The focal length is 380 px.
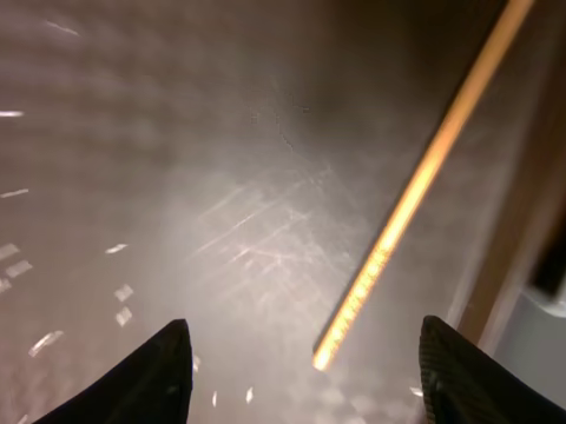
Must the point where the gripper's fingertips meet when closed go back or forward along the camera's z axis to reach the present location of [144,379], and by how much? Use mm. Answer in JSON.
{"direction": "back", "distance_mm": 19}

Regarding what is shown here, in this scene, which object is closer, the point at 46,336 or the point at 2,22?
the point at 2,22

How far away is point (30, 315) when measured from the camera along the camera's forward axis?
0.21 m

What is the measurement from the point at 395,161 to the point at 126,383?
0.12 m

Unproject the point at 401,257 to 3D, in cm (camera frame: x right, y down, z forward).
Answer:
(5.4, 2.0, 17.0)

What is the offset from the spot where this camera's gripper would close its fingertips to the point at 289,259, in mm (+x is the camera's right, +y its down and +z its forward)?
(-3, -12, 84)

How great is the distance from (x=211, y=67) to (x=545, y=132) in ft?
0.44

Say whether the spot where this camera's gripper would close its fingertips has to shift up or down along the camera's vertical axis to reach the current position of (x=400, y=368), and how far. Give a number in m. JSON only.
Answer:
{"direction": "down", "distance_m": 0.045}

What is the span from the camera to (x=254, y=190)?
169mm

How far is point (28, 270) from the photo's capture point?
0.20 metres

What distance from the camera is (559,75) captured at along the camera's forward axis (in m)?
0.14

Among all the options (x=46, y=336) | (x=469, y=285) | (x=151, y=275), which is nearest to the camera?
(x=469, y=285)

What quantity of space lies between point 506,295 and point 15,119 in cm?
23.1

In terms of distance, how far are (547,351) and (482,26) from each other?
147mm

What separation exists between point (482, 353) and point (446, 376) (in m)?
0.01

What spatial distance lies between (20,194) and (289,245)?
5.08 inches

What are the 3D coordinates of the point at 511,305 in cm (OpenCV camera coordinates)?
(10.2, 4.2, 16.4)

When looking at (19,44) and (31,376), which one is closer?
(19,44)

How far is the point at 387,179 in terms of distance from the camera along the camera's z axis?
0.16 meters

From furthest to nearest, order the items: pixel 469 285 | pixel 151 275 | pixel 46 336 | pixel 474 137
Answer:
pixel 46 336
pixel 151 275
pixel 469 285
pixel 474 137

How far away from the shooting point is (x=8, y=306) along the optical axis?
212mm

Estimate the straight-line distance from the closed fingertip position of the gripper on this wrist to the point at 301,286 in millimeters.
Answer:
88

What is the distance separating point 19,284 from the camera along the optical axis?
20.6 centimetres

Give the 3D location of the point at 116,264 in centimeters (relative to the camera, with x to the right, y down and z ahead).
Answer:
(-8.1, 2.6, 19.3)

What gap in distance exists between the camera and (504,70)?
0.14 metres

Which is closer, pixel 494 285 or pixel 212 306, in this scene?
pixel 494 285

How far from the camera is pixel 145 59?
0.515 ft
